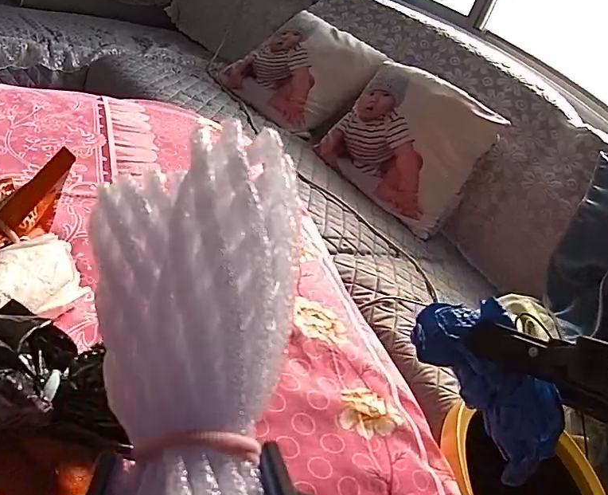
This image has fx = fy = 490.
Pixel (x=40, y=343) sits 17.3 cm from the camera.
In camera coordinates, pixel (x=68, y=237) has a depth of 32.0 cm.
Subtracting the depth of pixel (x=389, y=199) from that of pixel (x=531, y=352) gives -90.6 cm.
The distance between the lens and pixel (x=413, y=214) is 110.9 cm.
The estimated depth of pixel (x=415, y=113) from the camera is 114.9 cm.
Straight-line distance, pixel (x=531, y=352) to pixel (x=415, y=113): 101.9 cm.
